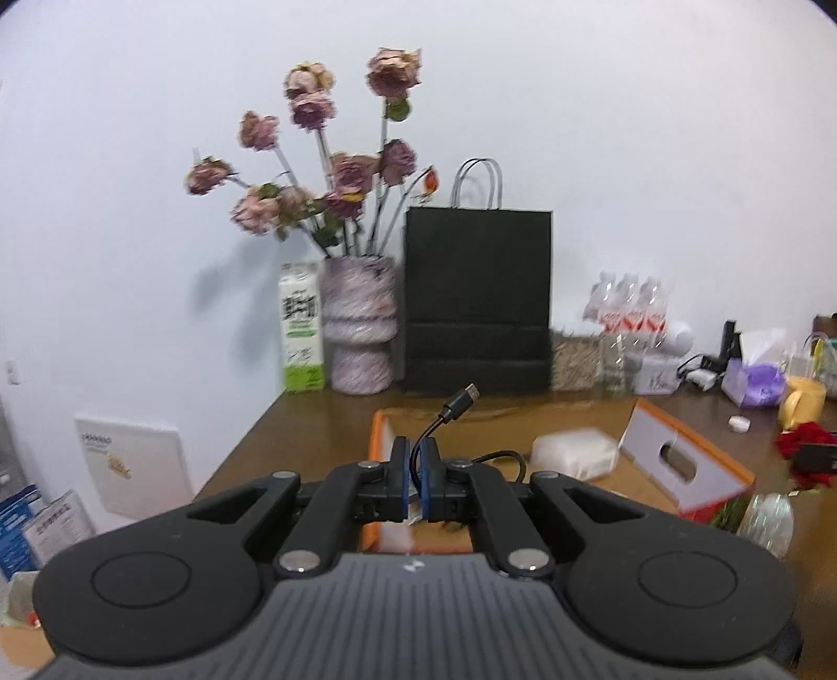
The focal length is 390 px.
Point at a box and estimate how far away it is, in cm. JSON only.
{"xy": [301, 313], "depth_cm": 67.4}
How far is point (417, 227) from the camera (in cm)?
63.9
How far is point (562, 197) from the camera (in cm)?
71.9
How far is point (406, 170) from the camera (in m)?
0.548
